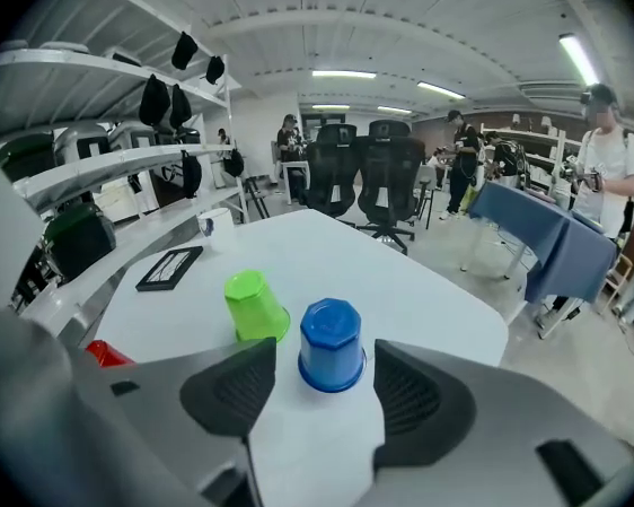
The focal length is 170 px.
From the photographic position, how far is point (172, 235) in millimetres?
1401

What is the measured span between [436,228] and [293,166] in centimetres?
231.1

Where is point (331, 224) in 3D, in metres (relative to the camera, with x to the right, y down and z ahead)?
(0.040, -0.084, 0.480)

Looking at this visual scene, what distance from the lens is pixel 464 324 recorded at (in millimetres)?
177

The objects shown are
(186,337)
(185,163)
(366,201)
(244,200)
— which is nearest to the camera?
(186,337)

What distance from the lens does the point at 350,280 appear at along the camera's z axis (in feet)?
0.912

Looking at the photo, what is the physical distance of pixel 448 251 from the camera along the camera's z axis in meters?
1.530

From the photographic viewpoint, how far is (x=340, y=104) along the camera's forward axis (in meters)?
4.450

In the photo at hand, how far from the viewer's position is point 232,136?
144.7cm

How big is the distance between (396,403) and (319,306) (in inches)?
3.59

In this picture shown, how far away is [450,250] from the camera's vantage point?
1.538 m

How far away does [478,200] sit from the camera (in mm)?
938

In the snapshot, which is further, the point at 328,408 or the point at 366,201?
the point at 366,201

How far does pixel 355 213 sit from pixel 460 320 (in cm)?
240.8

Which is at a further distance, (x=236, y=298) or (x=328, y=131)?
(x=328, y=131)

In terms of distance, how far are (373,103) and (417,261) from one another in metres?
5.774

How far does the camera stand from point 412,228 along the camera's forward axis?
2010 millimetres

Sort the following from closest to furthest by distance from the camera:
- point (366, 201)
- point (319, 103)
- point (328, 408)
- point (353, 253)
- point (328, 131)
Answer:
point (328, 408)
point (353, 253)
point (328, 131)
point (366, 201)
point (319, 103)

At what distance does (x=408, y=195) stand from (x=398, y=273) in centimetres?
117.9

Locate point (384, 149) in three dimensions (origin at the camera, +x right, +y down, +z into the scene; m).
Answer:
(0.452, -0.716, 1.014)

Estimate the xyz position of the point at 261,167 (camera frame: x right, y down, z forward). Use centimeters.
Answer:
(-168.1, -256.1, 469.1)

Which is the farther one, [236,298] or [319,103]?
[319,103]

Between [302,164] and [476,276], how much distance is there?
255.9 cm
